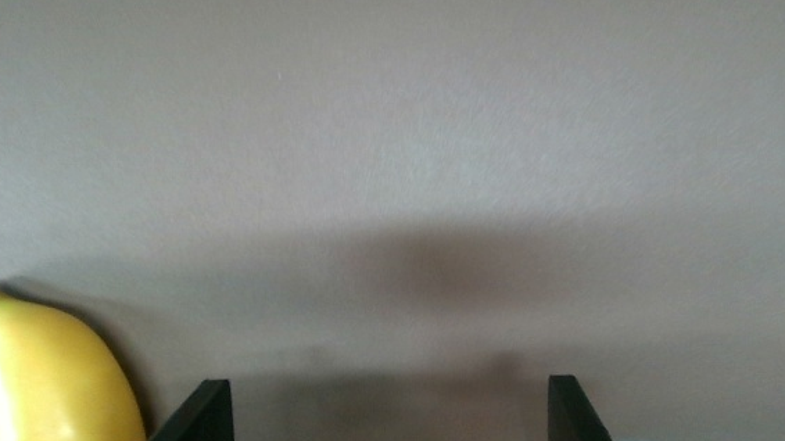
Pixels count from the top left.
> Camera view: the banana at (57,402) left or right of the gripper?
left
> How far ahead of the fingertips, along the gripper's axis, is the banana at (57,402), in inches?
0.5
